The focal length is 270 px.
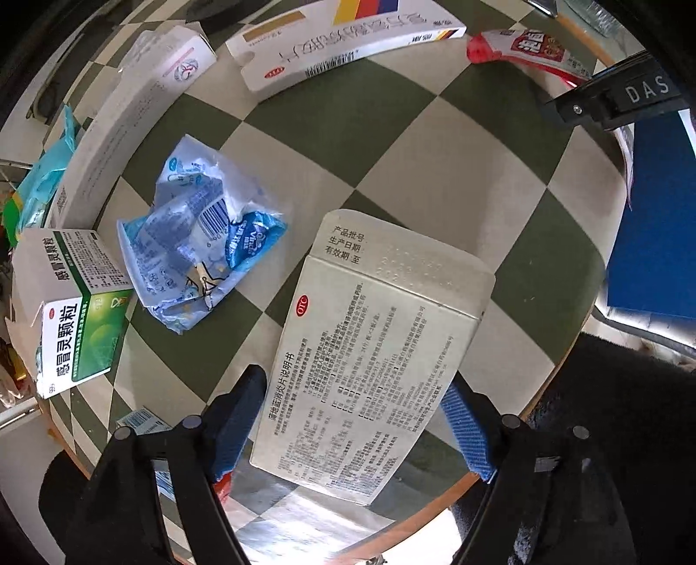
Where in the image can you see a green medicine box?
(78, 304)

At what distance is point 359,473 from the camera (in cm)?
10.9

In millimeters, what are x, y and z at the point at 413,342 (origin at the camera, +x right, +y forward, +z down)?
(24, 98, 18)

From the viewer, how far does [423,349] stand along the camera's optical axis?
0.10 m

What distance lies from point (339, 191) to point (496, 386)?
12.4 cm

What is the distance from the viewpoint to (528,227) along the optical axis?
0.11 m

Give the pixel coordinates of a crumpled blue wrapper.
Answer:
(195, 234)

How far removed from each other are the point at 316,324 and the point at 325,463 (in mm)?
71

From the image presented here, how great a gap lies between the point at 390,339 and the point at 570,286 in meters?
0.11

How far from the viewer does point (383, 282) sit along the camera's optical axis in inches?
3.79

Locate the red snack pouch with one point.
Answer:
[522,52]

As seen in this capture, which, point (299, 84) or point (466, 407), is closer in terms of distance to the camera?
point (466, 407)

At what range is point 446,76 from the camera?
10.1 cm

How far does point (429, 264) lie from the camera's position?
0.10m

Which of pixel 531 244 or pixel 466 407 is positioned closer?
pixel 466 407

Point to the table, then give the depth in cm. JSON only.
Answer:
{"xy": [391, 144], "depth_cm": 10.9}

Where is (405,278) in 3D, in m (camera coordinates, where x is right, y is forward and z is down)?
(0.020, 0.096, -0.006)

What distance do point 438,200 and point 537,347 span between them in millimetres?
93

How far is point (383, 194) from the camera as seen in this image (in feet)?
0.37

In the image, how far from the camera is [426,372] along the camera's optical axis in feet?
0.33

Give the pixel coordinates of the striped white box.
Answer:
(339, 47)

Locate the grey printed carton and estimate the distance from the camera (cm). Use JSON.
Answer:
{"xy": [373, 360], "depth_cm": 10.1}
